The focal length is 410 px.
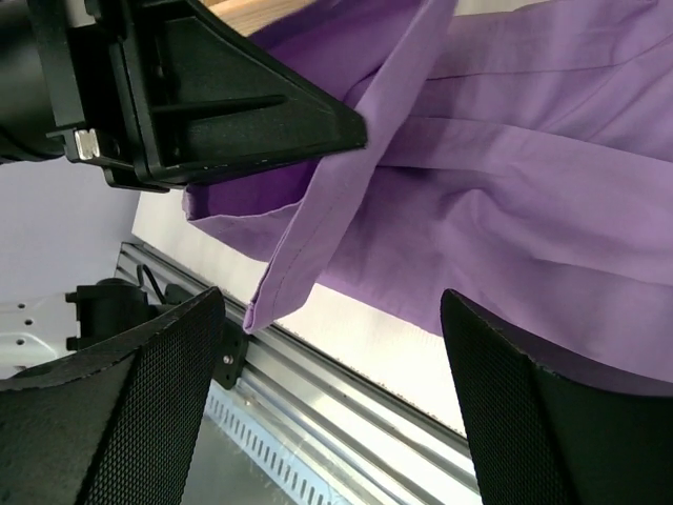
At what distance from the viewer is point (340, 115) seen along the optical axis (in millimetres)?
160

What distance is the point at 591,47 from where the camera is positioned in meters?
0.237

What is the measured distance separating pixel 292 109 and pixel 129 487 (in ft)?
0.426

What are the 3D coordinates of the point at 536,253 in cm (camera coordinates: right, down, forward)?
(12.2, 0.1, 25.1)

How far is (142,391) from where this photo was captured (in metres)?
0.089

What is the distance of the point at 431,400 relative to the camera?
11.86 inches

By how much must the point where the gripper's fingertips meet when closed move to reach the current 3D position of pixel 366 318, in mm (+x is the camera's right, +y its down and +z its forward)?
(27, 38, 201)

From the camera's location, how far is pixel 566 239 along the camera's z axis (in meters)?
0.240

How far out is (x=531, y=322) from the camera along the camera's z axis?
0.812 ft

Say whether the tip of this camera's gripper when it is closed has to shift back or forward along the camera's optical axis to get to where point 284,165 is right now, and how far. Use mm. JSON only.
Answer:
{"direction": "forward", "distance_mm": 27}

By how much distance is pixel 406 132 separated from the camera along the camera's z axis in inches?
12.10

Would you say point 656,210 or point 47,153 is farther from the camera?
point 656,210

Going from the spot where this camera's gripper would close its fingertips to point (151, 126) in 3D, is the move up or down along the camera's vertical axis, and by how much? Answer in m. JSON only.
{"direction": "up", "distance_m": 0.062}

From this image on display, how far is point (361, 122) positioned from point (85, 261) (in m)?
0.698

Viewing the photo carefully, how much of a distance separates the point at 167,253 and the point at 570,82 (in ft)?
1.792

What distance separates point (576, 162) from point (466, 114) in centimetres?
8.3

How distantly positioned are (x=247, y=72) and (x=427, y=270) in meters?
0.193

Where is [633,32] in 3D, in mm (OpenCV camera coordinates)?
(164, -122, 227)

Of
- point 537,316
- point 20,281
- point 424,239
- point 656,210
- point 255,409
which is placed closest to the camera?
point 656,210

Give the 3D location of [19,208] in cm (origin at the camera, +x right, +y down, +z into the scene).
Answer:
(-48.4, -6.6, 61.8)

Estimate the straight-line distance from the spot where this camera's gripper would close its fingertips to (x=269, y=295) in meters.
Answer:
0.047

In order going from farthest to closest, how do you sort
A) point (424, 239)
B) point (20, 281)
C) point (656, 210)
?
point (20, 281)
point (424, 239)
point (656, 210)

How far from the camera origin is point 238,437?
1.461 ft

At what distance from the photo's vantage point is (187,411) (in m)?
0.115

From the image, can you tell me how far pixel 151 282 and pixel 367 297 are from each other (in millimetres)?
412

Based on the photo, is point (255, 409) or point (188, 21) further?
point (255, 409)

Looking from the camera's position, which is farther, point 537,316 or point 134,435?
point 537,316
